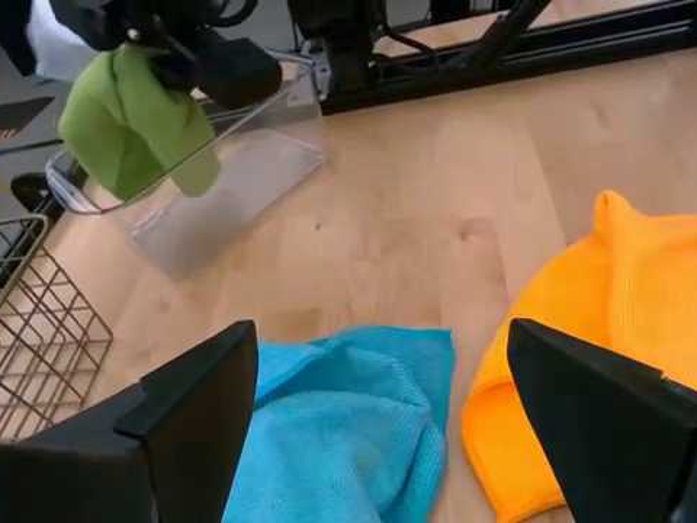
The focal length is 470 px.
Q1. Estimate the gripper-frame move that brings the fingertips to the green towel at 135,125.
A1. 6.5in left, 1.3in up and 10.9in forward

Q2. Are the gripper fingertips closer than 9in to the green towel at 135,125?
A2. no

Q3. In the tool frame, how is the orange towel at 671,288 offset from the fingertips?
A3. 6.8in right, 1.7in down and 5.5in forward

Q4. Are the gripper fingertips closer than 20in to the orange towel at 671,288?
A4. yes

